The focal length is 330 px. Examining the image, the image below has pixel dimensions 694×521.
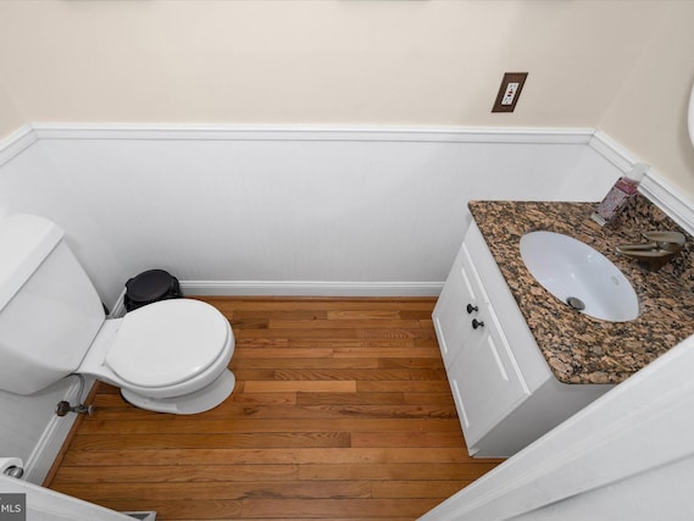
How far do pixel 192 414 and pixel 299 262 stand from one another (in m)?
0.84

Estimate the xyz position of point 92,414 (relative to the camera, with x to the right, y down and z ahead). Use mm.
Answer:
(-1104, 664, 1376)

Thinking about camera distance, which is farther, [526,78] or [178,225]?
[178,225]

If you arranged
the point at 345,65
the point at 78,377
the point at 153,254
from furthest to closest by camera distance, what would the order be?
the point at 153,254 → the point at 78,377 → the point at 345,65

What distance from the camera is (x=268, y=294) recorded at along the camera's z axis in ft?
6.14

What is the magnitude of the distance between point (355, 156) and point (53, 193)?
1219 mm

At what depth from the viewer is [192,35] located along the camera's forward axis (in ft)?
3.41

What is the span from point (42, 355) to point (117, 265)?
0.72 meters

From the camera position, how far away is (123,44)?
3.41 feet

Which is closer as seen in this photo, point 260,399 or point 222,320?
point 222,320

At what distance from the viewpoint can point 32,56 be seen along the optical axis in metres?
1.04

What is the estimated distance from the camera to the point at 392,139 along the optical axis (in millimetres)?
1302

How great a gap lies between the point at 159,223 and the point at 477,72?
57.0 inches

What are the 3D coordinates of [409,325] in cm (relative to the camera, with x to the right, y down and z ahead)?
(33, 35, 179)

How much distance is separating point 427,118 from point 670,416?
1171mm

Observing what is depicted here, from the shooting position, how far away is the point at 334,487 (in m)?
1.25

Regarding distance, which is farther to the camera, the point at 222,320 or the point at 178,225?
the point at 178,225

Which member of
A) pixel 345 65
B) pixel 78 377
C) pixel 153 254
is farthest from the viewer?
pixel 153 254

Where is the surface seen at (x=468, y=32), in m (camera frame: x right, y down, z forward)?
(0.39, -0.74, 1.09)

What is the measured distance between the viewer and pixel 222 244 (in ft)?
5.29

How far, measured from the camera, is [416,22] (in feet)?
3.47

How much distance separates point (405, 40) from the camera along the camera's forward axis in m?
1.09

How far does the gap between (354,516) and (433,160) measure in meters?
1.39
